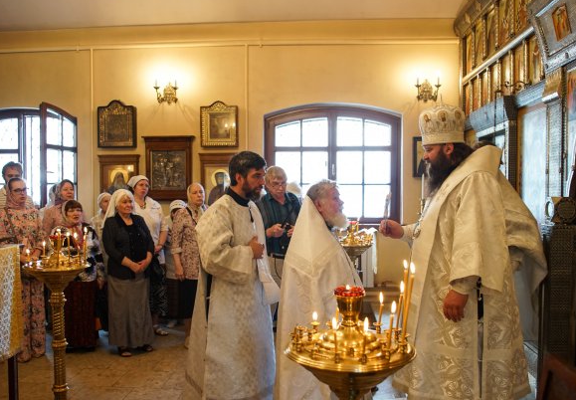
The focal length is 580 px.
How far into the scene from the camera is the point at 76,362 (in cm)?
535

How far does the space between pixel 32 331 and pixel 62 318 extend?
2.26 meters

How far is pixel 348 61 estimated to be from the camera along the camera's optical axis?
8321 millimetres

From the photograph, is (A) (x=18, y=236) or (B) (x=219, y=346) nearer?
(B) (x=219, y=346)

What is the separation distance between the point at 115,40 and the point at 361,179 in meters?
4.16

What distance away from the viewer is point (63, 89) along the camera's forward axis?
8661 mm

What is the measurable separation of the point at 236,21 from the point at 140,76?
1610mm

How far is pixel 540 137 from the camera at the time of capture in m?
5.22

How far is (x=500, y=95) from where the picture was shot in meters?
6.30

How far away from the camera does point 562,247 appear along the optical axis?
3.03 meters

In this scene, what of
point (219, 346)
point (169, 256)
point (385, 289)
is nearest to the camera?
point (219, 346)

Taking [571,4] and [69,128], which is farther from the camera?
[69,128]

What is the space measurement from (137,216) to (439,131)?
3.49 m

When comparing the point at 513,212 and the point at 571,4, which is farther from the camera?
the point at 571,4

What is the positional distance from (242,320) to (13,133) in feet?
23.1

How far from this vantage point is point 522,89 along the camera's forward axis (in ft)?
18.6

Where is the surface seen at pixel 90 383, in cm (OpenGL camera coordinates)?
(-163, -151, -475)

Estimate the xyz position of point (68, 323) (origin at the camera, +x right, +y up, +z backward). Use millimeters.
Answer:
(-2161, -1218, -5687)

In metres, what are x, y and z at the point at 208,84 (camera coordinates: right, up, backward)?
(-1.15, 1.68, -8.44)

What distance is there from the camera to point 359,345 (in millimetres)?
1704

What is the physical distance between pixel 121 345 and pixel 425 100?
17.1 feet

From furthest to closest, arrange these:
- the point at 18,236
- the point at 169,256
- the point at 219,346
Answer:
the point at 169,256, the point at 18,236, the point at 219,346

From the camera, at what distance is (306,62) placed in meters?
8.36
